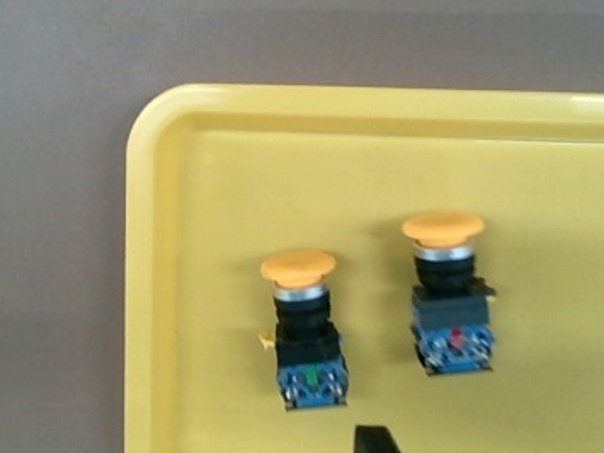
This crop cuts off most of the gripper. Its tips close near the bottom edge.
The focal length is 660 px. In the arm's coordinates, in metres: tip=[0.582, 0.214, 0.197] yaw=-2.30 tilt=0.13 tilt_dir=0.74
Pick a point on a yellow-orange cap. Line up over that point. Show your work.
Yellow-orange cap: pixel (293, 268)
Where the gripper would land: (236, 271)
Offset right in the picture ≈ 0.032 m
Offset up in the picture ≈ 0.007 m
Picture right, in the arm's axes = (cos(yaw), sin(yaw)) = (cos(-2.30), sin(-2.30)) = (-0.666, -0.746)
Picture up, in the arm's axes = (-sin(yaw), cos(yaw)) = (0.746, -0.666)
Move = offset right × picture right + offset up × picture up = 0.032 × (-0.666, -0.746) + 0.007 × (0.746, -0.666) = (-0.016, -0.029) m
Target = tip + move = (0.582, 0.214) + (-0.016, -0.029) = (0.566, 0.185) m
Length of the move = √((-0.016)² + (-0.029)²) = 0.033 m
Lined up before the move (within 0.02 m)? 0.033 ≥ 0.02, so no
